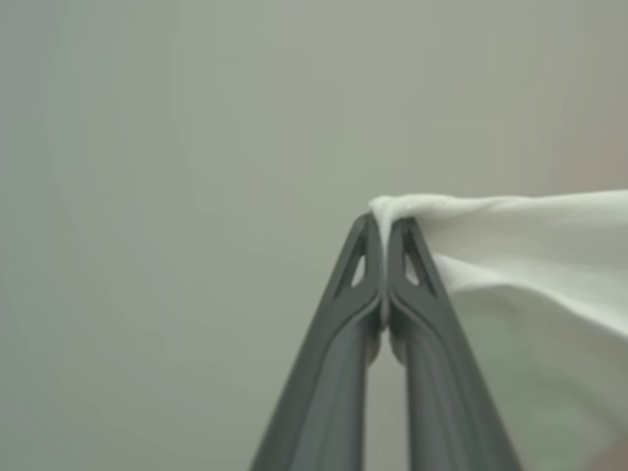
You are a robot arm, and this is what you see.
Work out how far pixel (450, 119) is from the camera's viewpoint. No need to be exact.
About 299 mm
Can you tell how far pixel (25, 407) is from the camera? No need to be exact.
About 410 mm
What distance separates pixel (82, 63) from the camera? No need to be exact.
About 322 mm
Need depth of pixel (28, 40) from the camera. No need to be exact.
About 312 mm
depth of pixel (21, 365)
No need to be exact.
About 399 mm
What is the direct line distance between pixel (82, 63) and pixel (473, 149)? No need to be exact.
About 275 mm
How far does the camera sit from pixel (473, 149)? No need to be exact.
About 297 mm
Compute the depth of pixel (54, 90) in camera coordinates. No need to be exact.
About 329 mm
